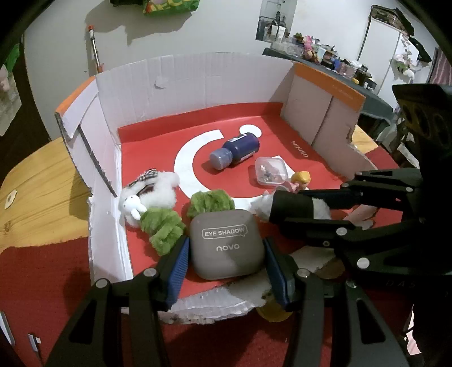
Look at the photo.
**Does the dark blue bottle measure less than 0.01 meters from side to side? Reply YES or NO.**
NO

**How far is the cardboard box near (223, 88) to the dark blue bottle near (243, 145)?**
Just about 0.091 meters.

